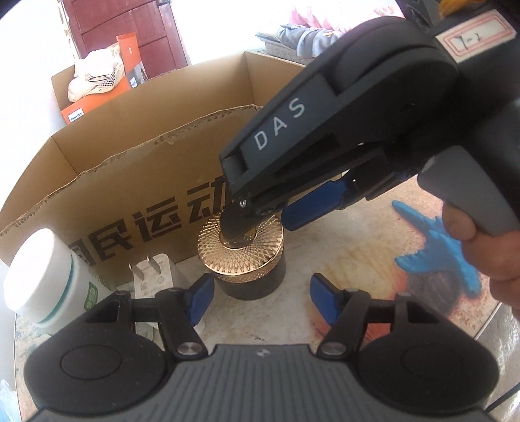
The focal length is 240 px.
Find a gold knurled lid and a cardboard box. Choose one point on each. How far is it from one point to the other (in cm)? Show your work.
Gold knurled lid: pixel (250, 263), depth ≈ 14.0 cm
Cardboard box: pixel (122, 200), depth ≈ 13.3 cm
Difference across the image ≈ 8.9 cm
Depth difference = 14.0 - 13.3 = 0.7 cm
Straight-line distance = sqrt(difference across the image^2 + depth difference^2) = sqrt(8.9^2 + 0.7^2) = 8.9 cm
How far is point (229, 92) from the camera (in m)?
0.308
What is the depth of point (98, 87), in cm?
83.2
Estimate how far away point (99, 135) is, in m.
0.270
